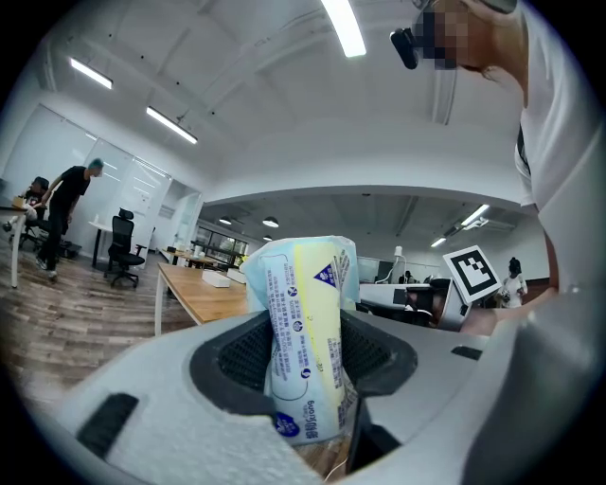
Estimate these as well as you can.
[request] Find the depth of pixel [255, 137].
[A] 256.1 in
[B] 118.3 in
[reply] [B]
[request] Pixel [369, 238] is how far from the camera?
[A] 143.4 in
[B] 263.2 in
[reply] [B]
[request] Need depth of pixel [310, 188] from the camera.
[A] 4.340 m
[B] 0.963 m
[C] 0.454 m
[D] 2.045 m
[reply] [D]
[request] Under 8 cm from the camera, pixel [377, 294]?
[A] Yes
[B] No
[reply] [B]
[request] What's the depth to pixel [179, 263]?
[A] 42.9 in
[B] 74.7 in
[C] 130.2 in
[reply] [C]
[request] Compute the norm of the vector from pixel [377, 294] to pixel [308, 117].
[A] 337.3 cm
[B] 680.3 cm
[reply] [A]
